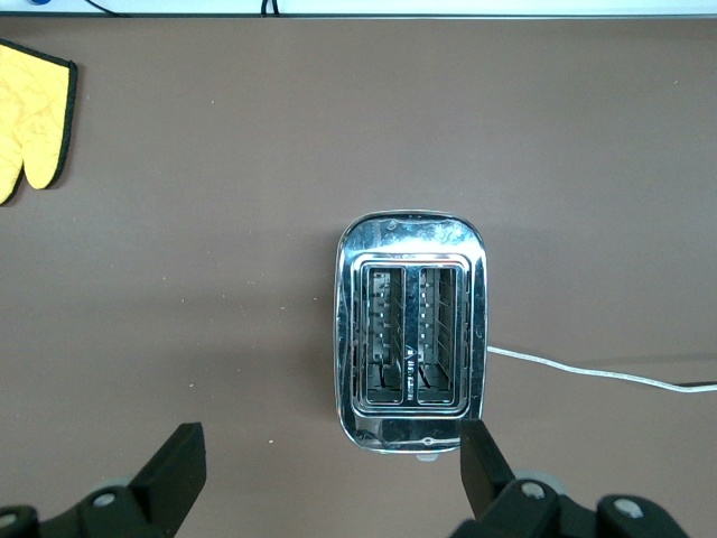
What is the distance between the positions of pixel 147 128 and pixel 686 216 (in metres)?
0.772

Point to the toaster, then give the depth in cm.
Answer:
(411, 331), 44.0 cm

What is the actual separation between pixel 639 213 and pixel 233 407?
0.640 m

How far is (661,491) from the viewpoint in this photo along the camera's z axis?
623mm

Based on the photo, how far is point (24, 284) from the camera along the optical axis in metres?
0.616

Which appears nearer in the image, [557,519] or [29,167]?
[557,519]

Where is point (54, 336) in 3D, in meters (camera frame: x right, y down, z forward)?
(-0.442, 0.095, 0.618)

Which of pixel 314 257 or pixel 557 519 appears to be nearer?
pixel 557 519

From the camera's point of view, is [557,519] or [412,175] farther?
[412,175]

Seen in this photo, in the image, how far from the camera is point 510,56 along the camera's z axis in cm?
60.0

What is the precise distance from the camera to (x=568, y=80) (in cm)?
60.0

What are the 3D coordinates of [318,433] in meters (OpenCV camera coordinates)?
(-0.061, 0.235, 0.625)

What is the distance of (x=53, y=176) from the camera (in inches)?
23.49

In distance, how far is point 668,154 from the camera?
602 millimetres

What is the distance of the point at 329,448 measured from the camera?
24.66 inches

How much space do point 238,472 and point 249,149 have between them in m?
0.465

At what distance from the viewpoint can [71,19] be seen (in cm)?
60.5

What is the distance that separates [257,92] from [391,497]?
0.611m
